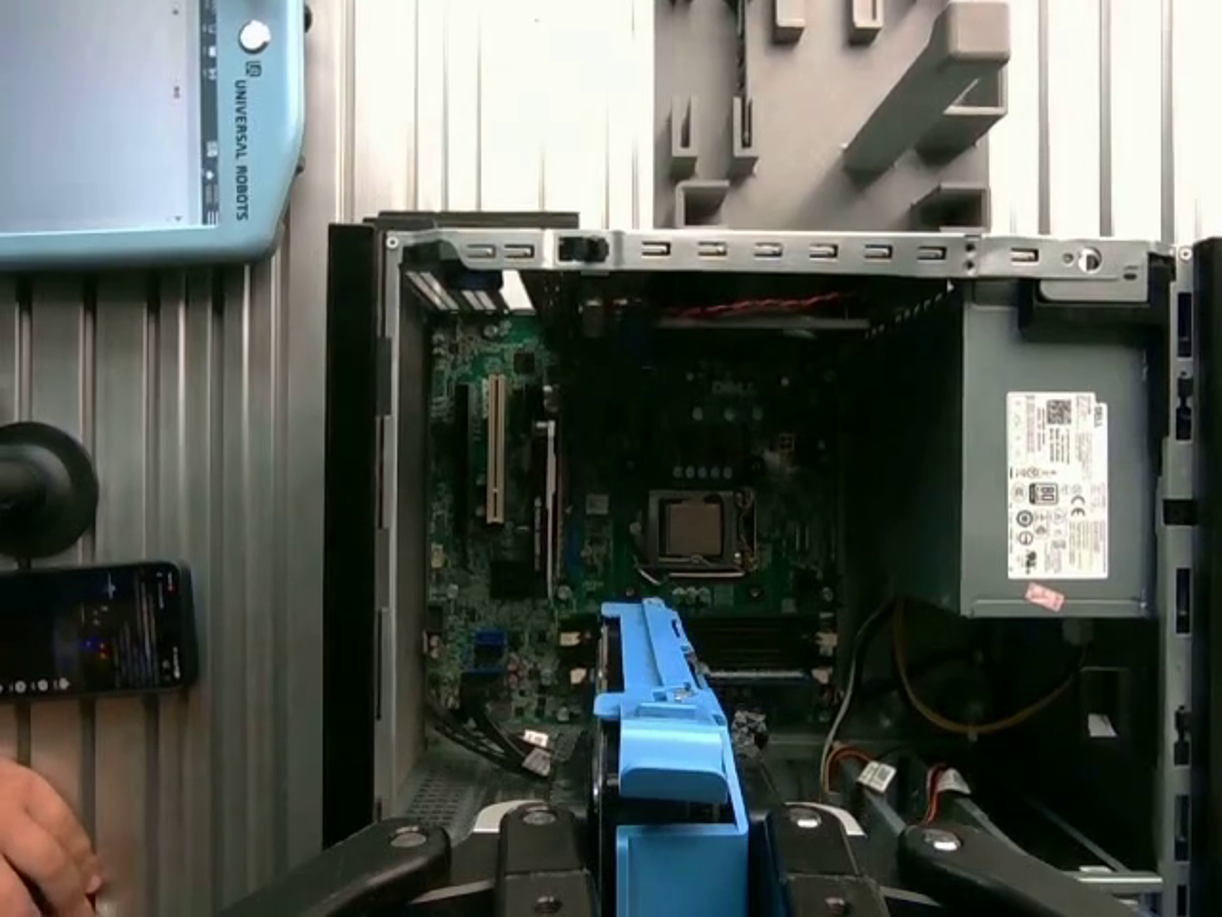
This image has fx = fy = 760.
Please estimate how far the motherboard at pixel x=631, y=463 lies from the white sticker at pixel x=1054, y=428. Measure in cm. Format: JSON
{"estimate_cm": 22.1}
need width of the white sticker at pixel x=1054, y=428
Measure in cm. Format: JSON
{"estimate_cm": 4.1}
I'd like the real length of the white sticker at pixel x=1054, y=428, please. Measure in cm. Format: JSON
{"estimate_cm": 7.6}
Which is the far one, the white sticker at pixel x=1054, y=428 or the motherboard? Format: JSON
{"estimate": "motherboard"}
